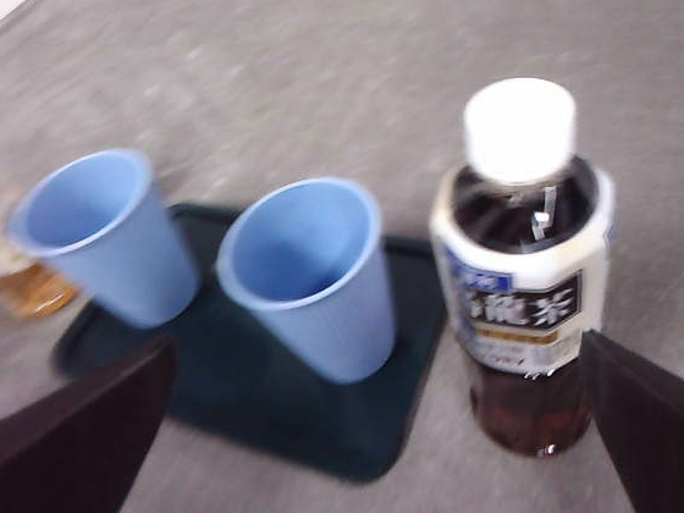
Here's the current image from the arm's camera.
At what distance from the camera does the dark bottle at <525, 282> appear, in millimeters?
The camera is 180mm from the dark bottle at <525, 282>.
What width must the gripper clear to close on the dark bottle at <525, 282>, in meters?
It measures about 0.061m.
